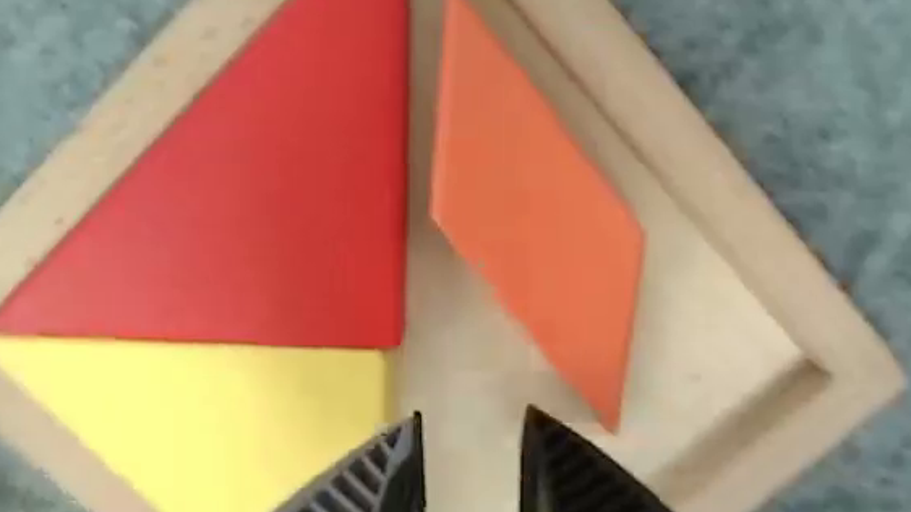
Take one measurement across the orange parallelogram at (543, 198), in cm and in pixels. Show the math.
Actual span ≈ 2.7 cm
Endpoints: (465, 259), (591, 162)
Span in pixels = √((591 − 465)² + (259 − 162)²) = 159 px
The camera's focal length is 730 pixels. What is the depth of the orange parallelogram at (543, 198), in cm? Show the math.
Depth = focal length × actual span ÷ span in pixels = 730 × 2.7 ÷ 159 = 12.4 cm
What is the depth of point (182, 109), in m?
0.12
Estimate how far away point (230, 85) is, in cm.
12.0
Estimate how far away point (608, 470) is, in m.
0.11
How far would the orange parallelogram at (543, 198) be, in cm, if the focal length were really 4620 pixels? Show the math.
Depth = focal length × actual span ÷ span in pixels = 4620 × 2.7 ÷ 159 = 78.5 cm
